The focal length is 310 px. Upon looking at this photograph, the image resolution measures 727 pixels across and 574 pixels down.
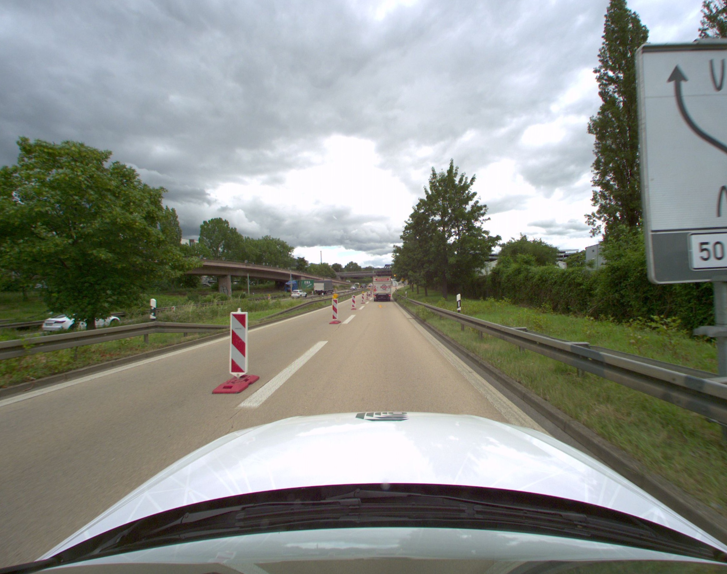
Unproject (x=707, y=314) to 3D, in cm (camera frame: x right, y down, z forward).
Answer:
(925, 73, 797)

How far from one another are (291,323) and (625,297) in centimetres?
1453

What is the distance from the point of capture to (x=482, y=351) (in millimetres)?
6751

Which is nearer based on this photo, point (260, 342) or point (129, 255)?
point (260, 342)

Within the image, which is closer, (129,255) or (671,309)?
(671,309)

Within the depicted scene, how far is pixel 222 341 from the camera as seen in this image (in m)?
10.8

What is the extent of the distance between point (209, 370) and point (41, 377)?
2.67 meters

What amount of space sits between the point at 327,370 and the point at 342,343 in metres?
3.23

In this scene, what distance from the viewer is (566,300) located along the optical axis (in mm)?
15055

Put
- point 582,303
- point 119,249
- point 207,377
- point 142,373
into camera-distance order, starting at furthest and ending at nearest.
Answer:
point 119,249
point 582,303
point 142,373
point 207,377

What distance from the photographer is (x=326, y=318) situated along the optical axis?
62.6 feet

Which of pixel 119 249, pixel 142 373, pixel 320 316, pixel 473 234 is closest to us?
pixel 142 373

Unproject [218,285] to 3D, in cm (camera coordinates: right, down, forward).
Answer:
(-3347, -28, 7471)

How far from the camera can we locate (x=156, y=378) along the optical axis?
609cm

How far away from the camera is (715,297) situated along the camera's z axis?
7.83 m

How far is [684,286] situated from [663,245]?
126 cm

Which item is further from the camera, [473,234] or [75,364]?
[473,234]

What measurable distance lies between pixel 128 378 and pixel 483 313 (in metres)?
13.7

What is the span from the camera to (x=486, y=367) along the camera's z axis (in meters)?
5.89

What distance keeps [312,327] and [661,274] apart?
42.4ft

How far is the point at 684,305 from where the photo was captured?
852cm

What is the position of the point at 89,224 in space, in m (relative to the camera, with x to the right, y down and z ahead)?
(-9.86, -2.19, 11.84)

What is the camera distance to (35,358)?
19.7ft
